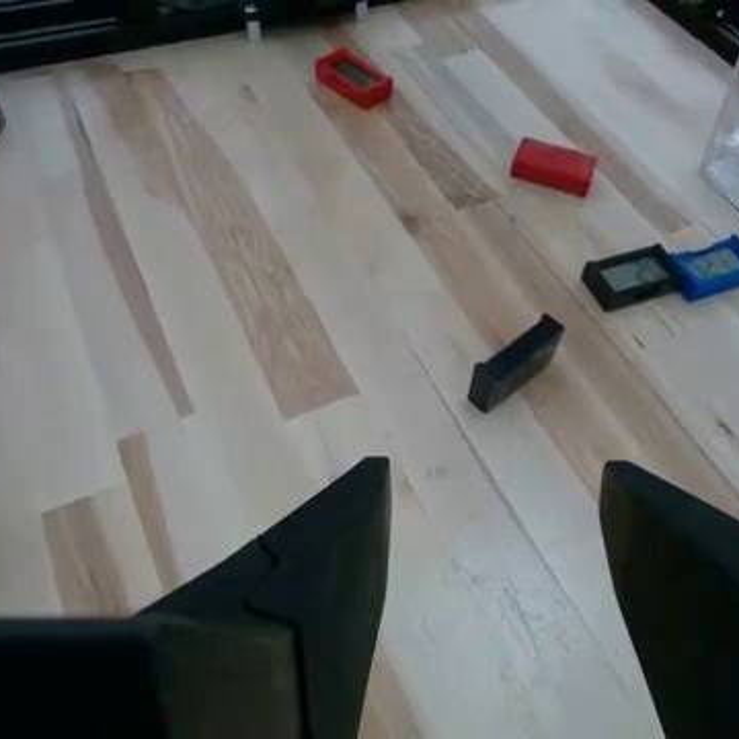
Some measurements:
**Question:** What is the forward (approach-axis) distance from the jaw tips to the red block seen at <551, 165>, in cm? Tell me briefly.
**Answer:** The red block seen at <551, 165>: 44.0 cm.

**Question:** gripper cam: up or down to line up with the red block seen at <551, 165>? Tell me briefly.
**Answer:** Up from the camera's view.

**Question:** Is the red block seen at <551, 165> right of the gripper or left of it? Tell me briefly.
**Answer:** right

